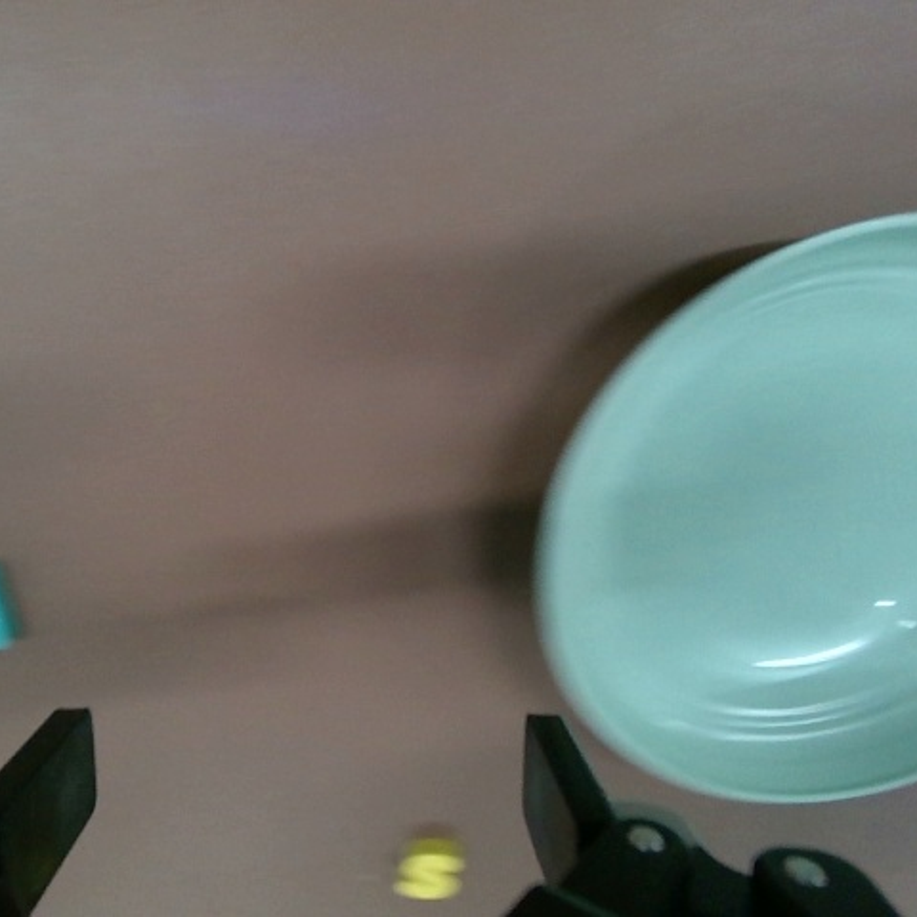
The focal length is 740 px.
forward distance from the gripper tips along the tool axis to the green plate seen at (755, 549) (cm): 9
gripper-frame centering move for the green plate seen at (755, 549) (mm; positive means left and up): (-144, 20)
